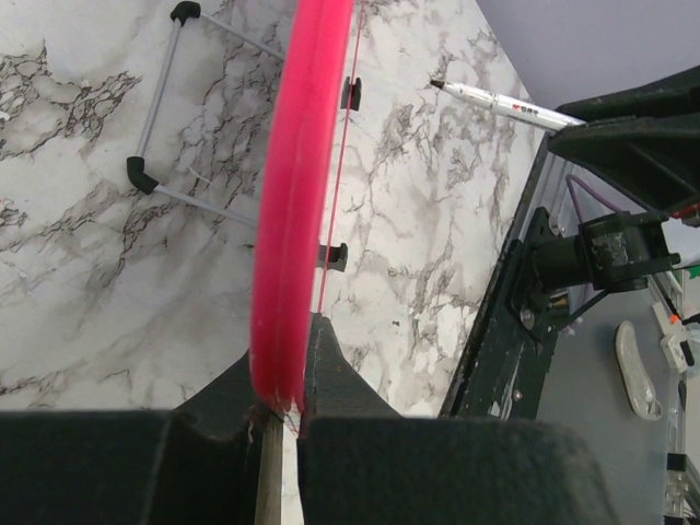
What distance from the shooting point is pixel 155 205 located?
0.299 m

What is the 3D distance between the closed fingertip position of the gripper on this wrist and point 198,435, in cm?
10.9

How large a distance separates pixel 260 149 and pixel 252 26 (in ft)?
0.360

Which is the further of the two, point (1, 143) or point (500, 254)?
point (500, 254)

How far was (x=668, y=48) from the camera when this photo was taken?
0.678 meters

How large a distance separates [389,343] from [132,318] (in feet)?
0.738

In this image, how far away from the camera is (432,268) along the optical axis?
1.610ft

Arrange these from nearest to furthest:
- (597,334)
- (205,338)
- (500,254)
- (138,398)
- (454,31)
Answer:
(138,398), (205,338), (500,254), (454,31), (597,334)

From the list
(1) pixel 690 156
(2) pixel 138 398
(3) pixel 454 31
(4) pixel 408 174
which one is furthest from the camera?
(3) pixel 454 31

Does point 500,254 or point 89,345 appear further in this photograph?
point 500,254

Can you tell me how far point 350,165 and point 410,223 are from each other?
9.0 cm

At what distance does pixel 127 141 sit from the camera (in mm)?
295

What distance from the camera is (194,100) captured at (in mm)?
335

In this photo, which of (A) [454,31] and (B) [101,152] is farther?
(A) [454,31]

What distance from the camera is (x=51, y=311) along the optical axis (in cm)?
24.5

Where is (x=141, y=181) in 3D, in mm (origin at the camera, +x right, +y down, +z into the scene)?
(-132, -52, 292)

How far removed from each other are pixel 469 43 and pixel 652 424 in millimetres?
677

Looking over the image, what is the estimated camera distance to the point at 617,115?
25.5 cm

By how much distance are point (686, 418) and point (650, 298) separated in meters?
0.239

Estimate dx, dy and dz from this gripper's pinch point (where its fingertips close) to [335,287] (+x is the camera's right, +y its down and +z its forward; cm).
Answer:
(0.4, 0.0, 24.4)

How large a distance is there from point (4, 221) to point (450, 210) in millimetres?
419

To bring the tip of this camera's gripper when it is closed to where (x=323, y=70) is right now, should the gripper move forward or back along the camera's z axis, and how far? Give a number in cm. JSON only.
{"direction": "back", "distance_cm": 8.5}

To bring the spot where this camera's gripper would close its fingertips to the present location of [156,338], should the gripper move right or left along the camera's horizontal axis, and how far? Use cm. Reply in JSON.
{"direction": "left", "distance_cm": 10.2}

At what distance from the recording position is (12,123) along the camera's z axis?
25.1cm

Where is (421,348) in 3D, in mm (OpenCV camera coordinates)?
(67, 81, 451)

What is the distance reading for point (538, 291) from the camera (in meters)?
0.615

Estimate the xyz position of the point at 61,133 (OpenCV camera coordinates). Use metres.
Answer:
(-0.170, -0.076, 0.268)
